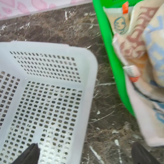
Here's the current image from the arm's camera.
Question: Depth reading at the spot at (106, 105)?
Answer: 10.4 inches

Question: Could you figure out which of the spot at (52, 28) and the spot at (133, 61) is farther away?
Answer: the spot at (52, 28)

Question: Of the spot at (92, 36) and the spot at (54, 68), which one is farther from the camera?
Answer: the spot at (92, 36)

